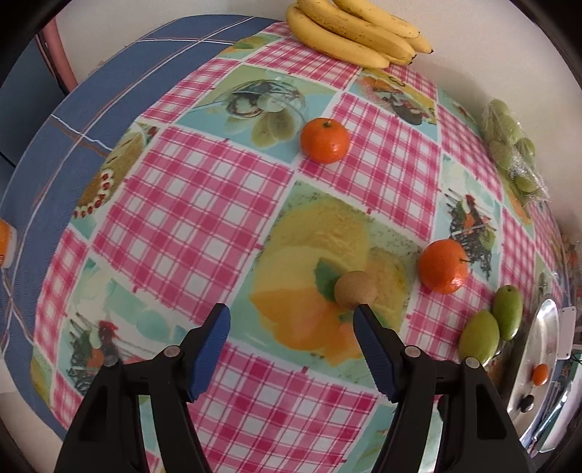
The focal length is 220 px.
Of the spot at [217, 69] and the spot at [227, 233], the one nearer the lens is the spot at [227, 233].
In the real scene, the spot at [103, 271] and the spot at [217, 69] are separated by 0.237 m, point to point.
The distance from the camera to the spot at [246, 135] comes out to 0.161 m.
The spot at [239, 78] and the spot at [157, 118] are 0.094 m apart.
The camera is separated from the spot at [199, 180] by 0.147 m.
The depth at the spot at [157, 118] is 0.157 m.
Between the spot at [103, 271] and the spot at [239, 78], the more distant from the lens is the spot at [239, 78].
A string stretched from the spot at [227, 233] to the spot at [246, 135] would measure 0.084 m.
